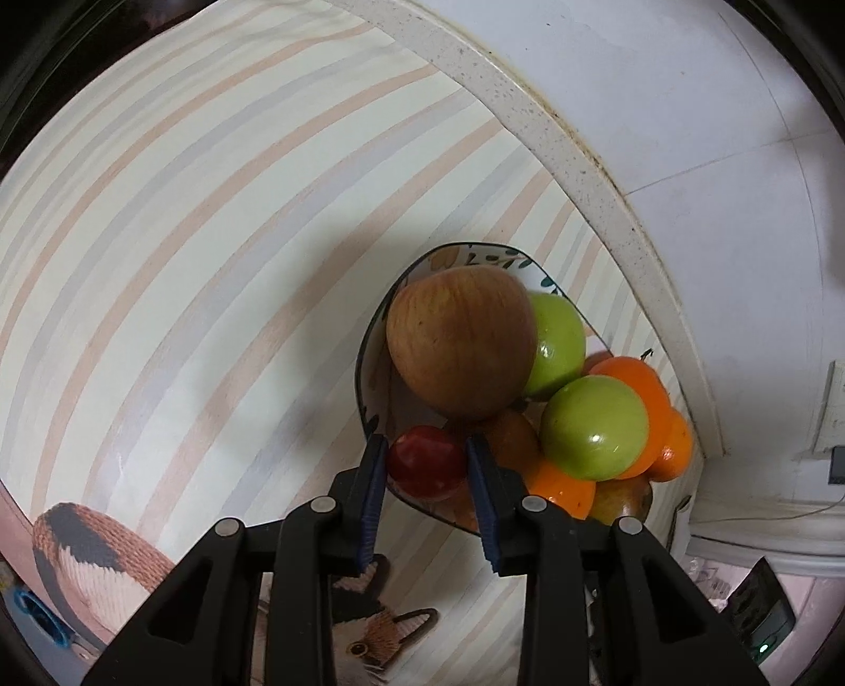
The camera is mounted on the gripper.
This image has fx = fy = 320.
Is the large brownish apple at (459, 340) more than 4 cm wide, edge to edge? yes
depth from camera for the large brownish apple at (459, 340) approximately 10.9 cm
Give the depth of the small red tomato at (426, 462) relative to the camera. approximately 10.8 cm
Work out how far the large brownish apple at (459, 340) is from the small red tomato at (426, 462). approximately 4.3 cm
